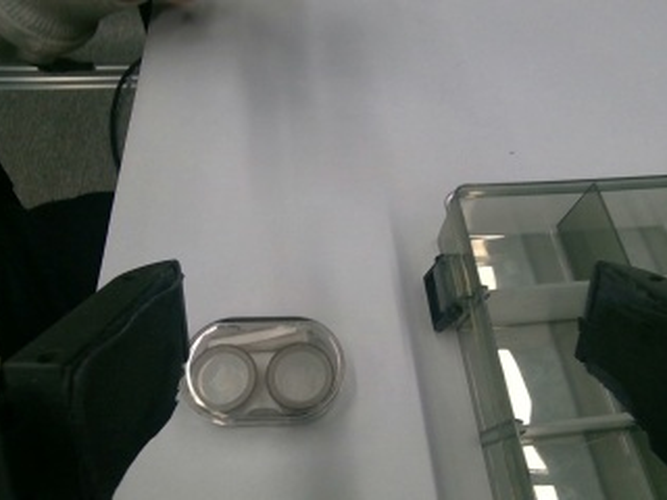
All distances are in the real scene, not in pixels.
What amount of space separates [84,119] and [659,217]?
1203mm

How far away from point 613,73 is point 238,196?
0.254 m

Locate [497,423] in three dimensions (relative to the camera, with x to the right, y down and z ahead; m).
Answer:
(0.057, 0.061, 0.156)

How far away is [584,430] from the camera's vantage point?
0.585 feet

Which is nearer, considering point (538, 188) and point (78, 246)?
point (538, 188)

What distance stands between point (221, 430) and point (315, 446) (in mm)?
38

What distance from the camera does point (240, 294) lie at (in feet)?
0.688

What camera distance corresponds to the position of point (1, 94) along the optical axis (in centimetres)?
113.2

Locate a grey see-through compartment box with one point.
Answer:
(572, 259)

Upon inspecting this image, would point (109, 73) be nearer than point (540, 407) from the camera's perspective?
No

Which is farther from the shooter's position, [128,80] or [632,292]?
[128,80]

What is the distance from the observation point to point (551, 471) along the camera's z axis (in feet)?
0.578

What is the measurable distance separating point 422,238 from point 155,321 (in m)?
0.167

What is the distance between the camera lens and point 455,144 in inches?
10.11

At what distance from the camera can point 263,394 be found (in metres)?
0.173

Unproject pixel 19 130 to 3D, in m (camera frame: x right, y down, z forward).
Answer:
(-0.743, -0.284, 1.085)

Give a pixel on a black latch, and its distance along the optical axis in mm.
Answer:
(447,290), 183 mm

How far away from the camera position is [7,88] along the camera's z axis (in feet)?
3.748

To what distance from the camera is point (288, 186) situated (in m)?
0.239
